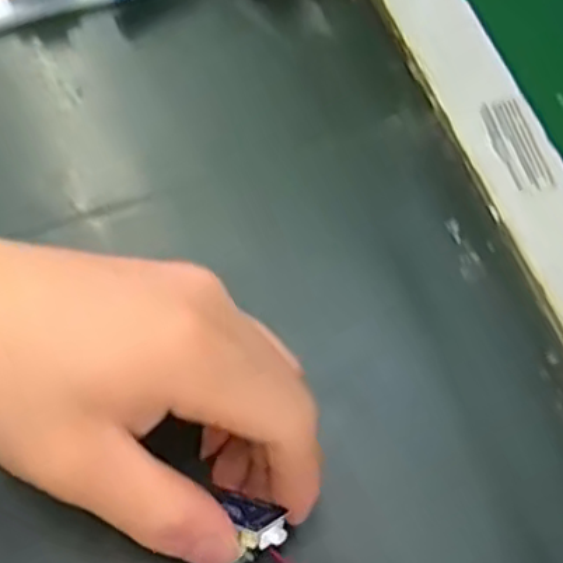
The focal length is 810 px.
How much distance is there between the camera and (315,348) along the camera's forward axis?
1.078ft

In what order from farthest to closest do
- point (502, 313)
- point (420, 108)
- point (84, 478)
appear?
1. point (420, 108)
2. point (502, 313)
3. point (84, 478)

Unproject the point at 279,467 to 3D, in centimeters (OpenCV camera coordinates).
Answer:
(-0.1, 5.3, 23.1)

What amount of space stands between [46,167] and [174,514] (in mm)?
181

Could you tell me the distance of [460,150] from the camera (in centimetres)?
35.2

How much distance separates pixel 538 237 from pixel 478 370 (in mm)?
63

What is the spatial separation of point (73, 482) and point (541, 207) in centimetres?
22.4

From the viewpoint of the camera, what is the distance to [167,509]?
21.6cm

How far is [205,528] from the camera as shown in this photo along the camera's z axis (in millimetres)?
220

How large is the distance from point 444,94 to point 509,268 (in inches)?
3.52

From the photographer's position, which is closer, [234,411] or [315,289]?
[234,411]

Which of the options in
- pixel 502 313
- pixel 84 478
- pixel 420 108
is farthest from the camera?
pixel 420 108

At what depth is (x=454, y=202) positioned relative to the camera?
0.337 metres

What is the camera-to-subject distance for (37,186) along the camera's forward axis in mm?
335

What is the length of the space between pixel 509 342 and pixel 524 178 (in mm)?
75

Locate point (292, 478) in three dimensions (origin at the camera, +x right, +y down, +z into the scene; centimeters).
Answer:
(0.3, 5.7, 23.4)

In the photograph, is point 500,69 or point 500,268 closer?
point 500,268

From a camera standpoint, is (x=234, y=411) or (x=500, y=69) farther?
(x=500, y=69)

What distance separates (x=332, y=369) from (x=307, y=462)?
0.324 ft

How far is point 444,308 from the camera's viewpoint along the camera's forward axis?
1.058 feet

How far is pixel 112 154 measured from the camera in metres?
0.346

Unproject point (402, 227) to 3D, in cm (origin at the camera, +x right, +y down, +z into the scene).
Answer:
(4.9, -2.2, 33.1)

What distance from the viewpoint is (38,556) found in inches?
11.72
